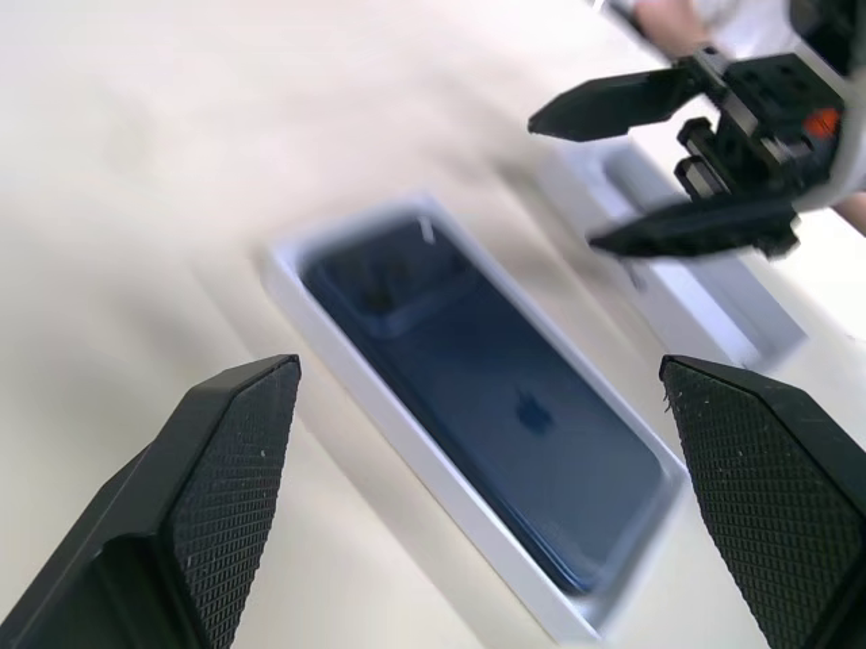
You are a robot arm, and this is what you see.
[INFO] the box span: 18 cm.
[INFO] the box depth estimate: 19 cm.
